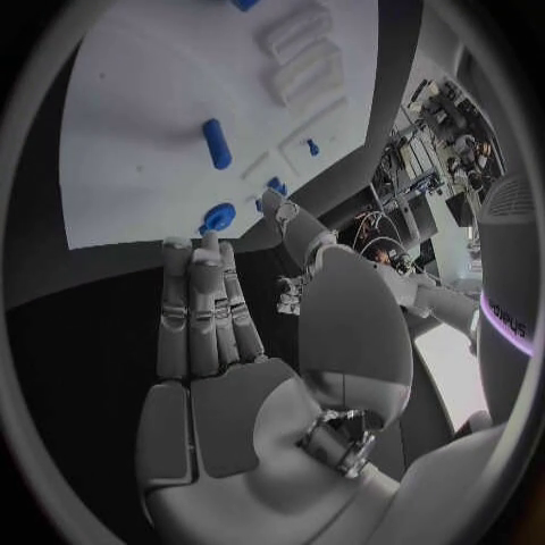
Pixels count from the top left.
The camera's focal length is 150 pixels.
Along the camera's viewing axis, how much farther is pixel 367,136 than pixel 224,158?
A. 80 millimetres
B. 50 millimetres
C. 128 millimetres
C
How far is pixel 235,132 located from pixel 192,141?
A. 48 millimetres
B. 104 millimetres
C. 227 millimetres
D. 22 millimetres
A
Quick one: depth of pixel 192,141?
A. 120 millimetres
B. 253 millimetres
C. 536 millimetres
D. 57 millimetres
A
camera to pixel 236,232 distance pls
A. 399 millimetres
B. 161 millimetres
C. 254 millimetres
A
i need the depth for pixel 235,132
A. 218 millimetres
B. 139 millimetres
B
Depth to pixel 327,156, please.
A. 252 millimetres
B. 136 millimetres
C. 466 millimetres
A
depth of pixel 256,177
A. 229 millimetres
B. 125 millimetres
A
